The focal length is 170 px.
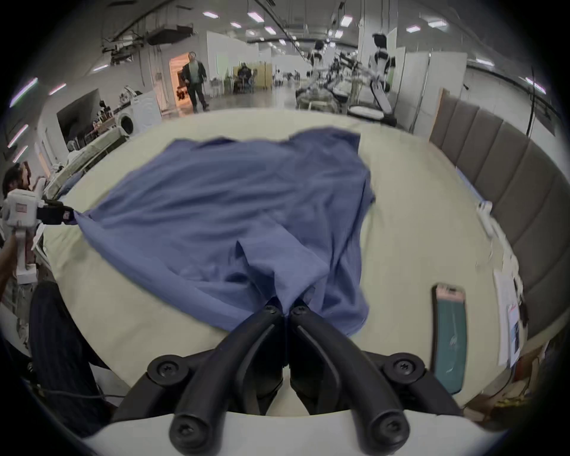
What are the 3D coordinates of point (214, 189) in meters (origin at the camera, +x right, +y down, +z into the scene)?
(-0.124, -0.067, 0.275)

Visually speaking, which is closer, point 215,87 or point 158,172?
point 158,172

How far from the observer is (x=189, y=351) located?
13.1 cm

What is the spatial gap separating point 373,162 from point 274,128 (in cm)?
34.4

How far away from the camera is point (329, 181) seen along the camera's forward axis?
28.6cm

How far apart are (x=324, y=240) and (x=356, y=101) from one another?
475.9 cm

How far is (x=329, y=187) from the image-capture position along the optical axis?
277 millimetres

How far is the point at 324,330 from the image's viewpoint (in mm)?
72

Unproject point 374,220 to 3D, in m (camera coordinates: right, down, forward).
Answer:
(0.143, -0.012, 0.248)

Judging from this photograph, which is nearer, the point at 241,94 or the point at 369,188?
the point at 369,188

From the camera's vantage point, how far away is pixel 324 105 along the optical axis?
1118 millimetres

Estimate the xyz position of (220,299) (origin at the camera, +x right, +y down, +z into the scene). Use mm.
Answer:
(-64, 71, 151)

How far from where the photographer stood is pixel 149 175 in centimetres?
31.2

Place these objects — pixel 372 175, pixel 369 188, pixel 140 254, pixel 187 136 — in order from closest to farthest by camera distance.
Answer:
pixel 140 254 < pixel 369 188 < pixel 372 175 < pixel 187 136

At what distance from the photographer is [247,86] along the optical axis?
4925 mm

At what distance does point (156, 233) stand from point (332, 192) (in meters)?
0.30

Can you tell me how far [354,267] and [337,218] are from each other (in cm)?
7.9

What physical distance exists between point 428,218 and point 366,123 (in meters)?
0.66

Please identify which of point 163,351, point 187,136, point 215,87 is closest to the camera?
point 163,351

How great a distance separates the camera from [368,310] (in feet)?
0.51

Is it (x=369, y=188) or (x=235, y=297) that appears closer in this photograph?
(x=235, y=297)

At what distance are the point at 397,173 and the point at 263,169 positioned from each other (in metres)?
0.33

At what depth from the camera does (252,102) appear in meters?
3.55
